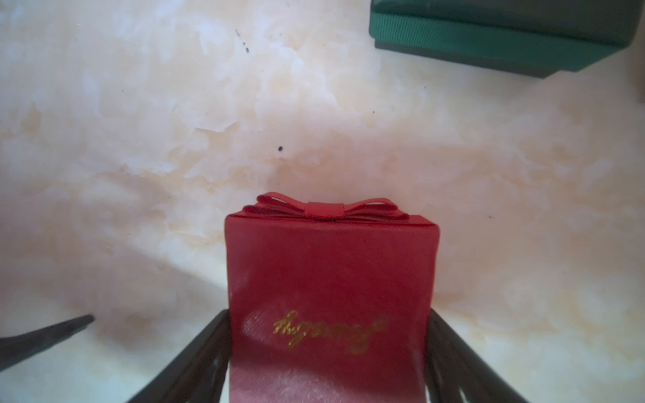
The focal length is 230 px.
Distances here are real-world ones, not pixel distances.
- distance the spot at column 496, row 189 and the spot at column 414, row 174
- 4.0 cm
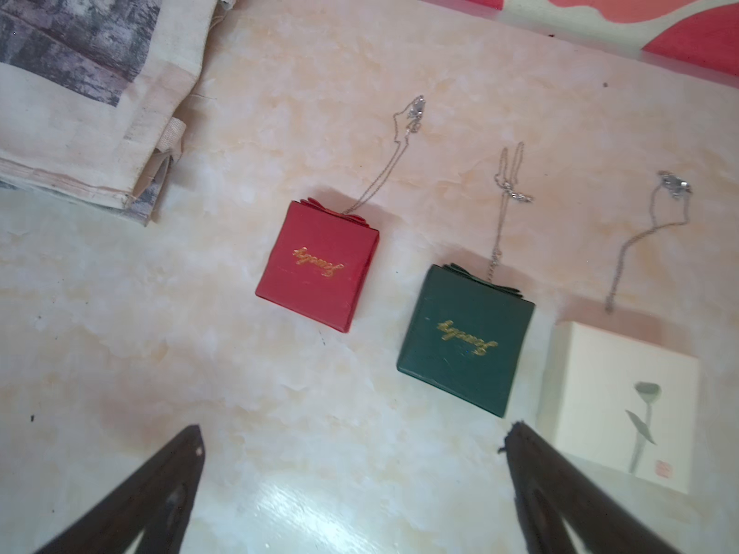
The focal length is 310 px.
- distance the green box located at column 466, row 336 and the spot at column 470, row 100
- 22.7 cm
